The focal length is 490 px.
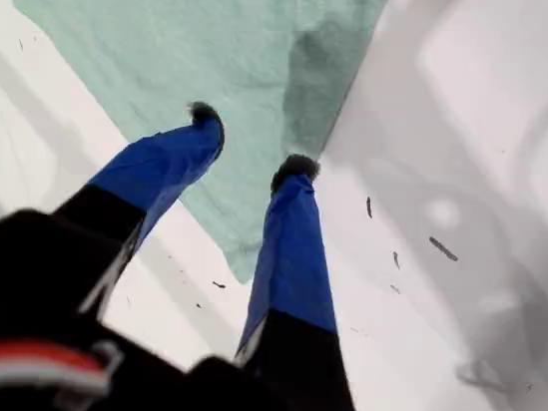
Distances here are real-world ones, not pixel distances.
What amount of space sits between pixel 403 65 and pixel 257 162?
0.315 feet

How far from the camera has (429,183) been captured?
0.22 meters

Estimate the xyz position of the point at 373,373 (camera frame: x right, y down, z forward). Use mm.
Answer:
(56, 95, 277)

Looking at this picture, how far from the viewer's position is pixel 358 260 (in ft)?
0.84

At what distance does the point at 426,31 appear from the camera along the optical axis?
19.8 cm

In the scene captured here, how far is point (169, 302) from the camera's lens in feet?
1.20

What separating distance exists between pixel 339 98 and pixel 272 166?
5.6cm

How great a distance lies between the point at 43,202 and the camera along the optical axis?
42.3 centimetres

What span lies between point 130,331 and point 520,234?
0.31m

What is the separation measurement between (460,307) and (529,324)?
2.9 cm

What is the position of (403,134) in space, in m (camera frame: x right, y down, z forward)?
(0.058, -0.032, 0.219)

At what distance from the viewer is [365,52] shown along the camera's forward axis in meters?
0.21

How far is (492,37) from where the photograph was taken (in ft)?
0.61

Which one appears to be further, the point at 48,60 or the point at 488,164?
the point at 48,60

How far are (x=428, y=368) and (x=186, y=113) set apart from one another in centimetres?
19.3

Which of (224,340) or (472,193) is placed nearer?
(472,193)

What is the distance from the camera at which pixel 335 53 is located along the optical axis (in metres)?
0.22

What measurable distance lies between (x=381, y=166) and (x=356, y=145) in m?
0.01

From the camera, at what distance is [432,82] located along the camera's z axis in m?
0.20

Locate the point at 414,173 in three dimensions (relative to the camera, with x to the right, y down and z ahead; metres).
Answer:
(0.064, -0.015, 0.223)

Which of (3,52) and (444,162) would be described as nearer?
(444,162)
